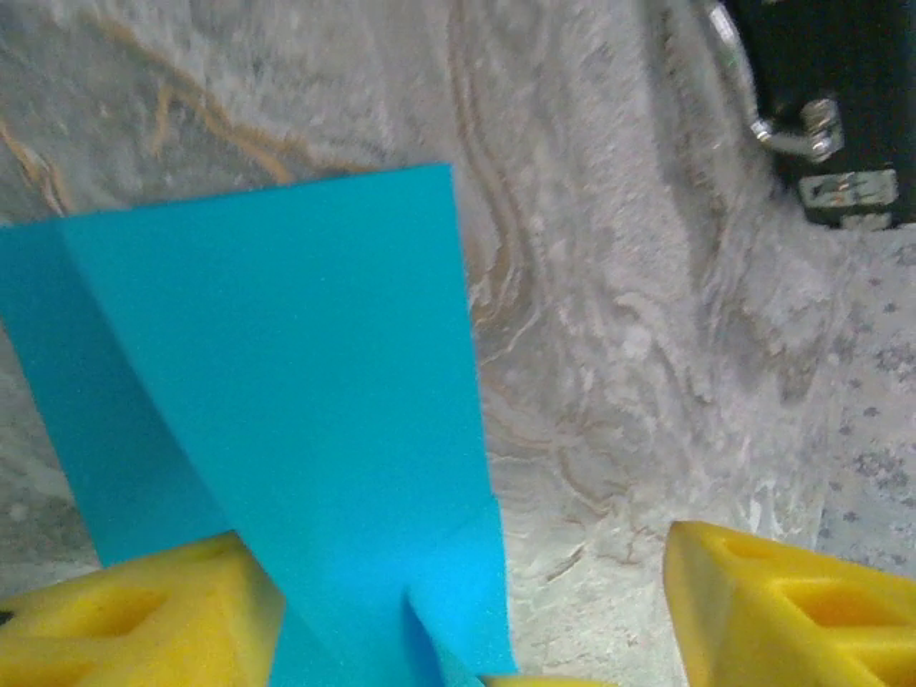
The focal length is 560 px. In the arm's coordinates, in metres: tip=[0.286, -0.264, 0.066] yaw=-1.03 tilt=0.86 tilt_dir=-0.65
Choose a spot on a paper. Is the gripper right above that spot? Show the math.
Paper: at (286, 415)
Going straight down, the gripper lands at: (312, 476)
Error right in the image ≈ -0.005 m
Error up in the image ≈ 0.016 m
Image right, in the arm's axes = (cos(yaw), sin(yaw)) = (cos(-1.03), sin(-1.03)) = (0.515, -0.857)
Image up, in the arm's axes = (-sin(yaw), cos(yaw)) = (0.857, 0.515)
Move = error right × image right + error up × image up = -0.005 × (0.515, -0.857) + 0.016 × (0.857, 0.515) = (0.011, 0.013) m
Target = tip + move = (0.286, -0.264) + (0.011, 0.013) = (0.297, -0.251) m
Distance to move = √(0.011² + 0.013²) = 0.017 m
Lined up (within 0.02 m)? 0.017 < 0.02, so yes
